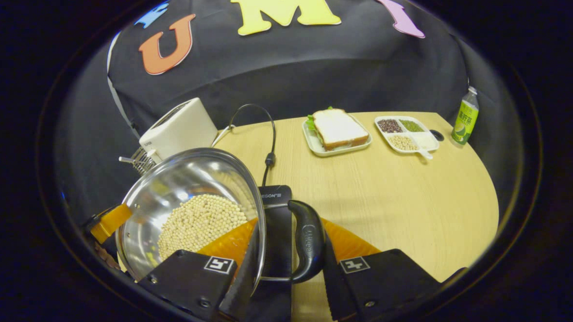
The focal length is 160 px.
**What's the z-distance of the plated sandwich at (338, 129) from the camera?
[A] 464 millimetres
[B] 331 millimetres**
[B]

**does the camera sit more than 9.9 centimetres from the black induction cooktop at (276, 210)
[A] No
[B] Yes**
[B]

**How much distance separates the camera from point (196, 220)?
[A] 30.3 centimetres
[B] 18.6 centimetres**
[B]

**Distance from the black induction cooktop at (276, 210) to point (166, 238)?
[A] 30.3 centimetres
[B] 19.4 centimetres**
[B]

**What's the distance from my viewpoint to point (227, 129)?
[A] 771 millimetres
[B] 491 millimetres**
[B]

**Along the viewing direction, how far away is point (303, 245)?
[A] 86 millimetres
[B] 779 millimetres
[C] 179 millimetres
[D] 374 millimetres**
[A]

